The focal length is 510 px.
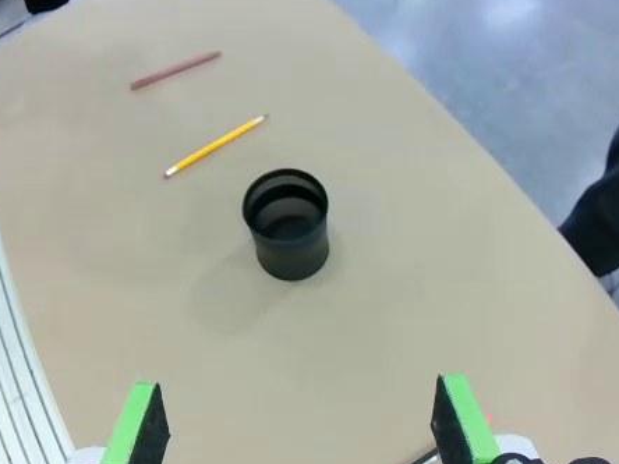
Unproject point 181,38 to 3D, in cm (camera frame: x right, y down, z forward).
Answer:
(-19.9, -30.7, 74.4)

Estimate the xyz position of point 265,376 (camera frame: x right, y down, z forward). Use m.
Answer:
(-0.045, 0.149, 0.507)

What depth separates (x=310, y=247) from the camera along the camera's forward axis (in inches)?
19.48

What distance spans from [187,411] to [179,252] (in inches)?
7.24

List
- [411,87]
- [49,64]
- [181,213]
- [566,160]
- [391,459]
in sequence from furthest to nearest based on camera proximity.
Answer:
[566,160]
[49,64]
[411,87]
[181,213]
[391,459]

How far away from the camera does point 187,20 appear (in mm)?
764

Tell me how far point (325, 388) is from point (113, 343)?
240 millimetres

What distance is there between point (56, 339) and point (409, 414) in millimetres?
404

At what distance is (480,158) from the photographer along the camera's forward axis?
617 mm

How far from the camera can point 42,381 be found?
2.103ft

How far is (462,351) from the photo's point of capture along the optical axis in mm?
508

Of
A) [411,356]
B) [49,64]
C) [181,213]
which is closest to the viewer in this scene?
[411,356]

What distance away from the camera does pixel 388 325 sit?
526 mm

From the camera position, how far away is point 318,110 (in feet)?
2.167

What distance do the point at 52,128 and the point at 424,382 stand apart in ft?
2.019

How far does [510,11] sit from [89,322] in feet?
7.543

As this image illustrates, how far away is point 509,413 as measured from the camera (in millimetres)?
475

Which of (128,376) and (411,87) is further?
(411,87)

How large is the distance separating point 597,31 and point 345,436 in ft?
7.924

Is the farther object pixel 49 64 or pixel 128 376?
pixel 49 64

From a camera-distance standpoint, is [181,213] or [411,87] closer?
[181,213]

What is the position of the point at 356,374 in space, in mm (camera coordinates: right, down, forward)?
(48, 145, 504)

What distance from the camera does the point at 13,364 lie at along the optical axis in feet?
2.141
